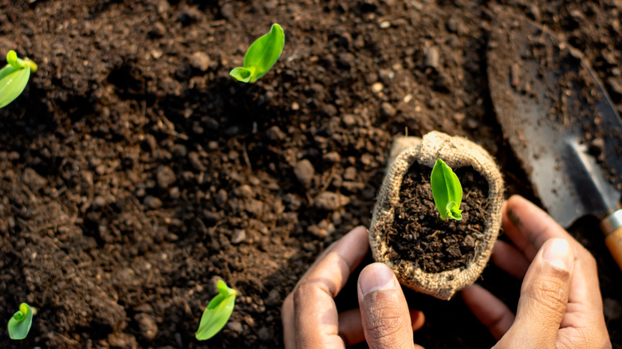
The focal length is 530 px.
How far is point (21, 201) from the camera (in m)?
0.333
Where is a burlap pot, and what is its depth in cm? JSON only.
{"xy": [391, 198], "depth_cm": 28.7}
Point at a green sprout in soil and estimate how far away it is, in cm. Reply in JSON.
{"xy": [446, 191], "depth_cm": 25.6}
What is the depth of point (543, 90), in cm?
36.3
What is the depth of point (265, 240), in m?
0.341
